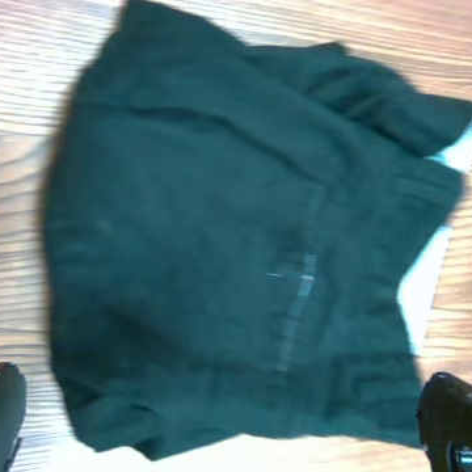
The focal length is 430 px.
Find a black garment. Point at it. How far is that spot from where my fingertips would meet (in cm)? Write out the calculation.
Where the fingertips would meet: at (221, 387), depth ≈ 9.5 cm
Black garment: at (252, 202), depth ≈ 28.4 cm
Forward = object depth − fingertip depth = 28.4 − 9.5 = 18.9 cm
Right of the fingertips ≈ 1.9 cm
Down from the fingertips ≈ -5.7 cm
Straight-line distance = √(forward² + right² + down²) = √(18.9² + 1.9² + (-5.7)²) = 19.8 cm
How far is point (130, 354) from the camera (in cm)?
26.4
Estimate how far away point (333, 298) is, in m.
0.299
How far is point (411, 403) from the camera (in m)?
0.289
